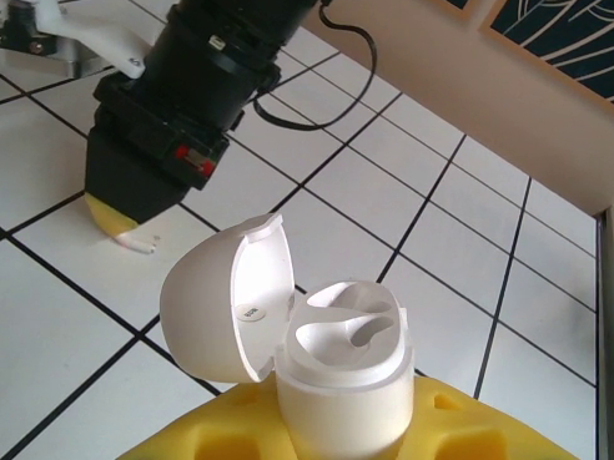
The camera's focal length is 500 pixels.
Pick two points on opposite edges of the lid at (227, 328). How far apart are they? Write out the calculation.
True size ≈ 2.4 cm
Edges: (227, 230), (227, 382)
Apparent size = 382 − 230 = 152 px
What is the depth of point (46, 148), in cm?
34.3
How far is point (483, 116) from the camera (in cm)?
68.9
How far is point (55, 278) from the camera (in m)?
0.28
